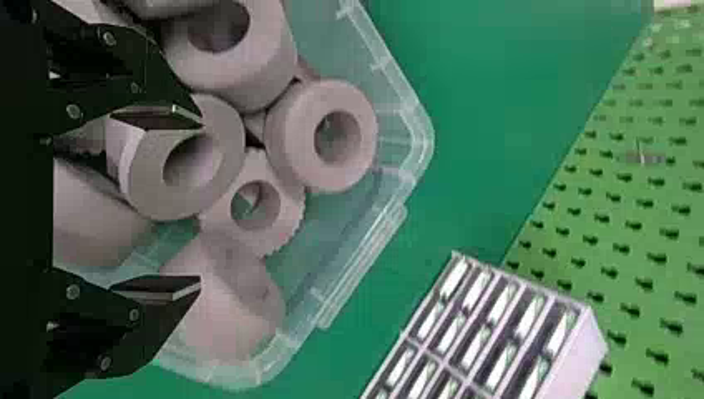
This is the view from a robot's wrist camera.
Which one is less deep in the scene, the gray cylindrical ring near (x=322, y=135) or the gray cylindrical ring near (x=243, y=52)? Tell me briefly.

Looks like the gray cylindrical ring near (x=243, y=52).

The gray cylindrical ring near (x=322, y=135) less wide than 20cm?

Yes.

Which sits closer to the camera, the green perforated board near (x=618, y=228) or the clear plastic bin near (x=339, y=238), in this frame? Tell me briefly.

Closer: the clear plastic bin

